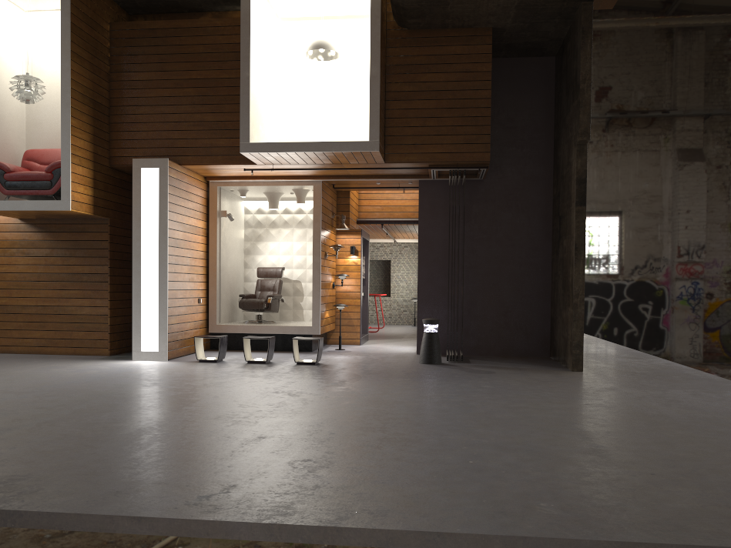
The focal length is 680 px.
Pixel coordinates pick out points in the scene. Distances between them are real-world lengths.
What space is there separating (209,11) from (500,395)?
8197mm

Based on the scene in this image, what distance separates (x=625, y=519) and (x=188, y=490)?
2.35m

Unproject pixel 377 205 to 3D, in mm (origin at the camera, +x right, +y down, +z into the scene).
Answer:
(268, -1497, 14962)

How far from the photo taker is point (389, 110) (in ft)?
34.6

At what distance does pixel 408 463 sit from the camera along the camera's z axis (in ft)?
14.6

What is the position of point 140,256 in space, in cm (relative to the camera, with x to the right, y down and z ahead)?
(-344, -26, 1044)

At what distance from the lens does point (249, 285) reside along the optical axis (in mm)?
13747

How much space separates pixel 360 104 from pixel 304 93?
966 millimetres

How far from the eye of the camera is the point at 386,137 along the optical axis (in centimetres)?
1055

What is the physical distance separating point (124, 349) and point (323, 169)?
4557mm

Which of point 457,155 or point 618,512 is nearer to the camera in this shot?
point 618,512

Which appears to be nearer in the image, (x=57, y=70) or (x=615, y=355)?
(x=57, y=70)

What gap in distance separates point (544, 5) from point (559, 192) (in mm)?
2825

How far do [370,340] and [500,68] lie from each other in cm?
620

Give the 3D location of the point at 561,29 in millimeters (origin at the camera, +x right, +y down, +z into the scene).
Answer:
(2949, -3679, 10489)

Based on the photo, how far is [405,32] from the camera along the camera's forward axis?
10547mm

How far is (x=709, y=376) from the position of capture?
9.18m

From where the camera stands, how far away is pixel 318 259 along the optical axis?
39.1 feet

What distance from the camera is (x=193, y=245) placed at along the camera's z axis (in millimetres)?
11486

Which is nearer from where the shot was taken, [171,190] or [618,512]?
[618,512]

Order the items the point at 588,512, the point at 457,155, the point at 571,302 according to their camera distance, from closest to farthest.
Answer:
the point at 588,512, the point at 571,302, the point at 457,155

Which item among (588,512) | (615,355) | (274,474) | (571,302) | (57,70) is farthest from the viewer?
(615,355)

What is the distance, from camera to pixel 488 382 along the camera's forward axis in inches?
331
